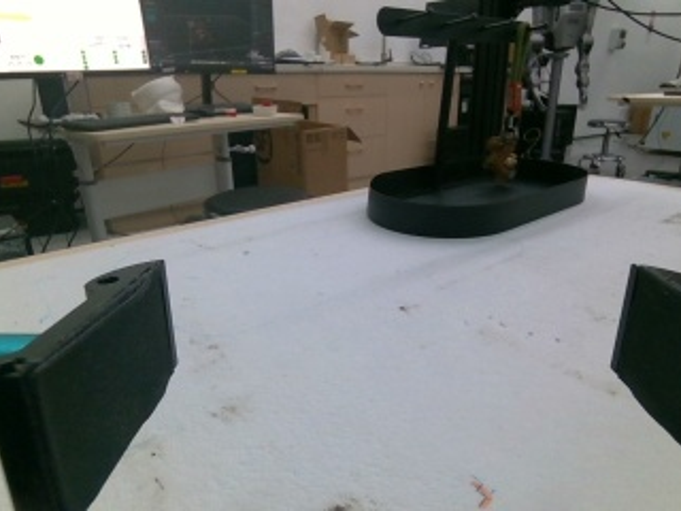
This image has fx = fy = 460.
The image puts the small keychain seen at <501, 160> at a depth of 0.610 m.
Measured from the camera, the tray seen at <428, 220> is 0.408 m away.
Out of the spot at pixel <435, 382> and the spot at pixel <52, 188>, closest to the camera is the spot at pixel <435, 382>.
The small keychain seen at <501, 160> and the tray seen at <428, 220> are 0.262 m apart.
